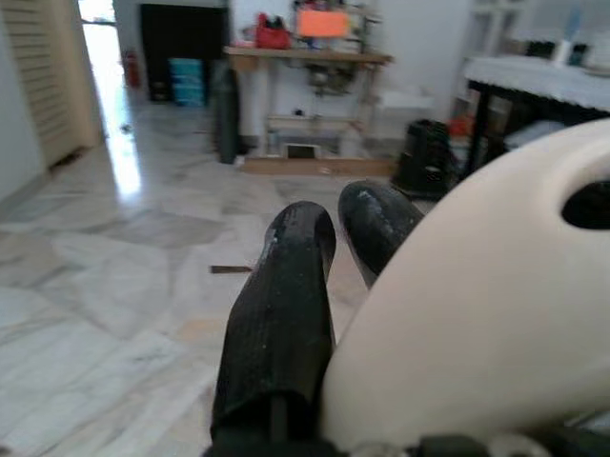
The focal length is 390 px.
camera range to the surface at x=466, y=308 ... 2.9 inches
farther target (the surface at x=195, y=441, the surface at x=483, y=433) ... the surface at x=195, y=441
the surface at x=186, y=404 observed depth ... 35.9 inches
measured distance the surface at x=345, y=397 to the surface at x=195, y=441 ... 35.8 inches
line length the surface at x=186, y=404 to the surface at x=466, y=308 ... 38.9 inches
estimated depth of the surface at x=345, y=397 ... 3.3 inches
